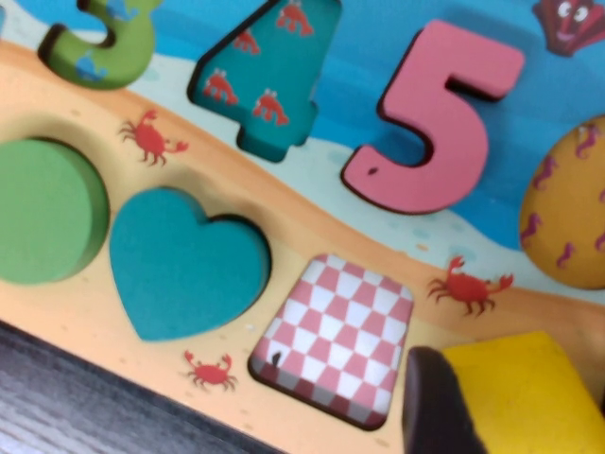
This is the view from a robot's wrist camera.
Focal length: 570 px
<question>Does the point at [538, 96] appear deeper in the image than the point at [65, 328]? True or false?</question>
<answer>False.</answer>
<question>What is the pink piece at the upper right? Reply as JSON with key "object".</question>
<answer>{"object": "number 5 puzzle piece"}</answer>
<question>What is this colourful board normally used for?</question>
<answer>teaching children numbers and shapes</answer>
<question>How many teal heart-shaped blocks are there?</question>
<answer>There is one teal heart-shaped block.</answer>
